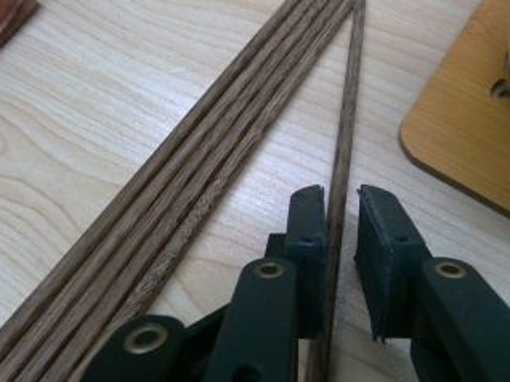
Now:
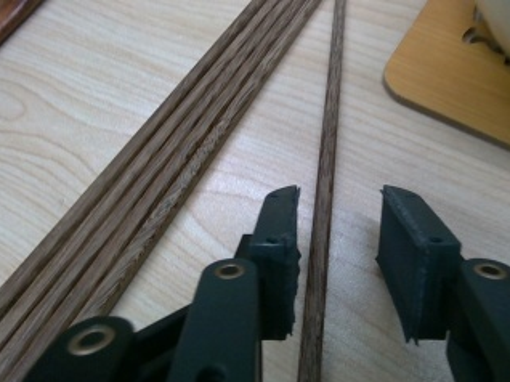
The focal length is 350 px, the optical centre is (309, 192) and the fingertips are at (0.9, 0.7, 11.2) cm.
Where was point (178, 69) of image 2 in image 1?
[175, 109]
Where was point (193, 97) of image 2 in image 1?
[188, 146]
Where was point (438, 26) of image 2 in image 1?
[464, 75]
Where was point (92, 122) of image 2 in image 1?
[78, 167]
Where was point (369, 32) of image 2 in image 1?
[387, 76]
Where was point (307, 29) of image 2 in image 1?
[317, 68]
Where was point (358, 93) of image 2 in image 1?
[371, 151]
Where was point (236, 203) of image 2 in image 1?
[226, 273]
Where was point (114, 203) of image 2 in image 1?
[98, 269]
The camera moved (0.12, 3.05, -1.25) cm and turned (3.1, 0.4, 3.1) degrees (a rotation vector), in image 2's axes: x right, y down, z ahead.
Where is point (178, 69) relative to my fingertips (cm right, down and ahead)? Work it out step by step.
Same point in image 1: (175, 109)
Lens distortion: small
Corrected for the turn = (175, 109) rotated by (-3.1, -0.4, -3.1) degrees = (170, 136)
Parallax in y = 136 − 69 = 67 px
Pixels from centre = 136 − 192 = -56 px
Depth = (focal length × move down − pixels from centre × move ahead) / parallax = (350 × 3.05 − (-56) × (-1.25)) / 67 = (1067.5 − 70) / 67 = 997.5 / 67 = 14.9 cm
Right of the camera = (x − centre x) × depth / focal length = (178 − 309) × 14.9 / 350 = -5.6 cm
Down from the camera = (y − centre y) × depth / focal length = (69 − 192) × 14.9 / 350 = -5.2 cm
Offset = (right, down, depth) − fingertips = (-5.6, -5.2, 14.9) − (0.9, 0.7, 11.2) = (-6.5, -5.9, 3.7) cm
Is that point where the fingertips would close? no
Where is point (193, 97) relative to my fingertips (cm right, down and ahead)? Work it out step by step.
Same point in image 1: (188, 146)
Lens distortion: small
Corrected for the turn = (188, 146) rotated by (-3.1, -0.4, -3.1) degrees = (184, 172)
Parallax in y = 172 − 97 = 75 px
Pixels from centre = 172 − 192 = -20 px
Depth = (focal length × move down − pixels from centre × move ahead) / parallax = (350 × 3.05 − (-20) × (-1.25)) / 75 = (1067.5 − 25) / 75 = 1042.5 / 75 = 13.9 cm
Right of the camera = (x − centre x) × depth / focal length = (193 − 309) × 13.9 / 350 = -4.6 cm
Down from the camera = (y − centre y) × depth / focal length = (97 − 192) × 13.9 / 350 = -3.8 cm
Offset = (right, down, depth) − fingertips = (-4.6, -3.8, 13.9) − (0.9, 0.7, 11.2) = (-5.5, -4.5, 2.7) cm
Is that point where the fingertips would close? no
